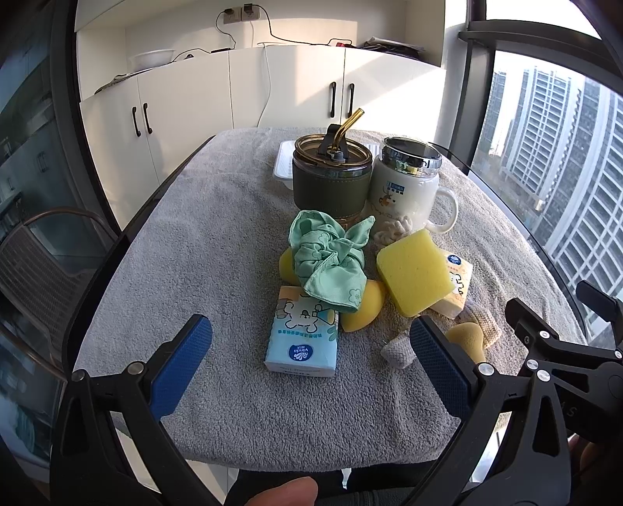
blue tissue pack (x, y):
column 303, row 335
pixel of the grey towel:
column 218, row 252
